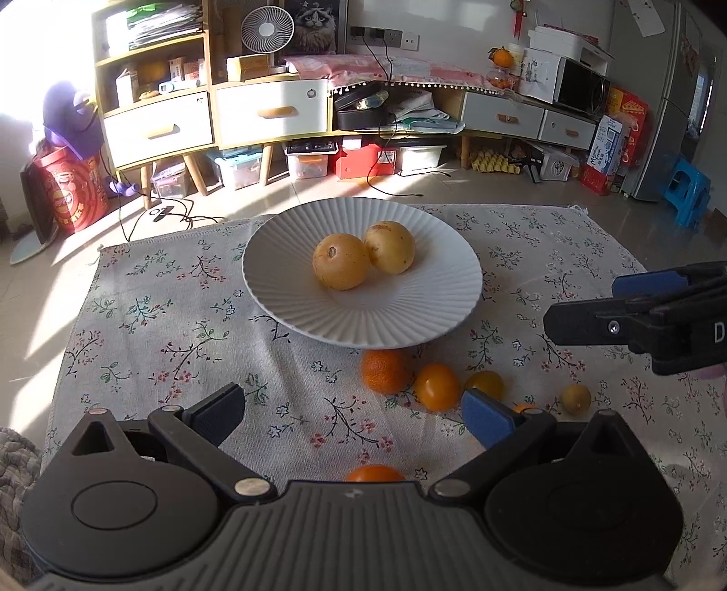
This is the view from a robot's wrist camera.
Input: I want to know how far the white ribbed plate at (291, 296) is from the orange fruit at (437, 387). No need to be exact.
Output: About 13 centimeters.
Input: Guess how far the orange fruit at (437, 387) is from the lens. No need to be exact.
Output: About 22 centimeters.
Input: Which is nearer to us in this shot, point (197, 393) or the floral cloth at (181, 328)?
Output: Point (197, 393).
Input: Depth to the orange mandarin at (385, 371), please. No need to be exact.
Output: About 22 centimeters.
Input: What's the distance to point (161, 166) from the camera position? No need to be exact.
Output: About 94 centimeters.
